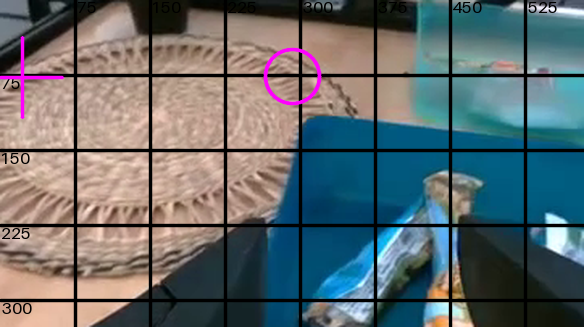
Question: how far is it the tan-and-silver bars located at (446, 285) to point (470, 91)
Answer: 246 millimeters

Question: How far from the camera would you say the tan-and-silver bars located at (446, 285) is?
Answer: 291 millimeters

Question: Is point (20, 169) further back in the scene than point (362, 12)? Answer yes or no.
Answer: no

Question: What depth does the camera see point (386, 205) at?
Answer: 394 millimeters

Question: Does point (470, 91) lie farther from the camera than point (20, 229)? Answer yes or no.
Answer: yes

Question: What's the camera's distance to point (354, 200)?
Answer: 396 millimeters

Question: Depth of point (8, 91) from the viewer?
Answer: 514 millimeters

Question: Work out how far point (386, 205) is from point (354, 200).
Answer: 25 millimeters

